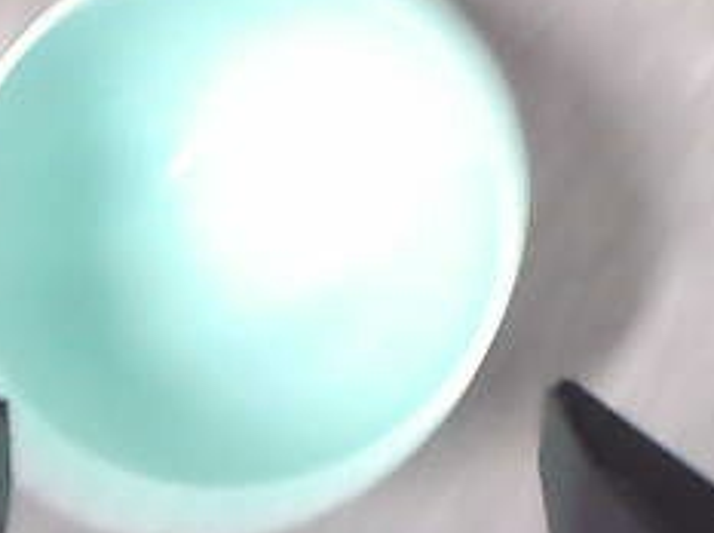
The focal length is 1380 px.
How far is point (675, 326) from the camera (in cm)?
29.6
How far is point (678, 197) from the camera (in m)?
0.304
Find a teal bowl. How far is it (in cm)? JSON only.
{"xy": [234, 194], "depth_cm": 33.3}
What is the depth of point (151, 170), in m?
0.328
